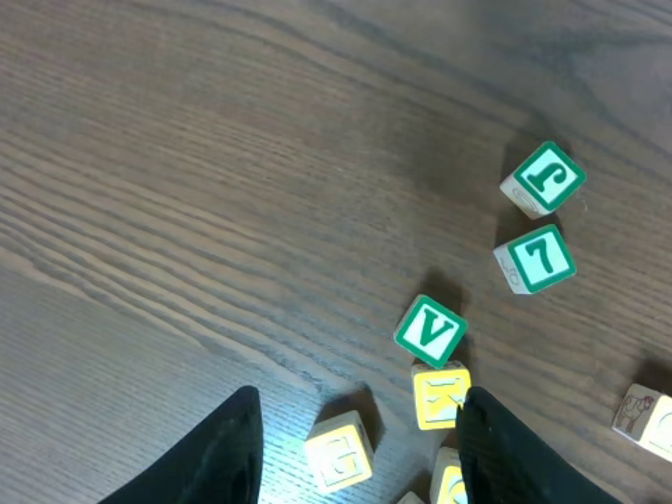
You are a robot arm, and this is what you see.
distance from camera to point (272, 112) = 29.7 centimeters
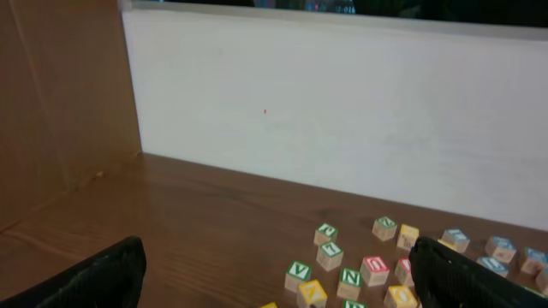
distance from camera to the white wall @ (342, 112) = 59.1 centimeters
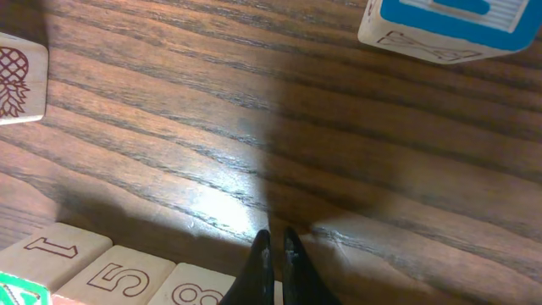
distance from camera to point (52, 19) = 10.1 centimeters
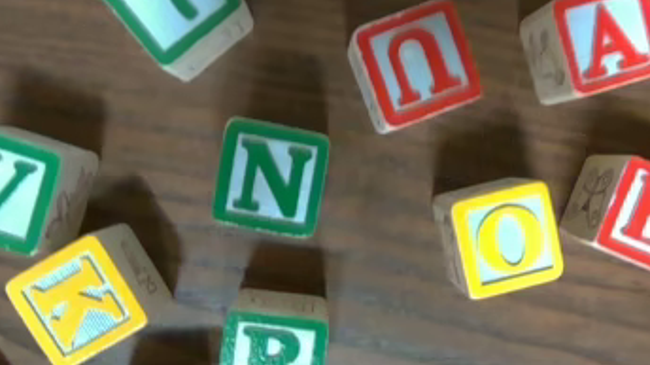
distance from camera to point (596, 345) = 20.9 centimeters
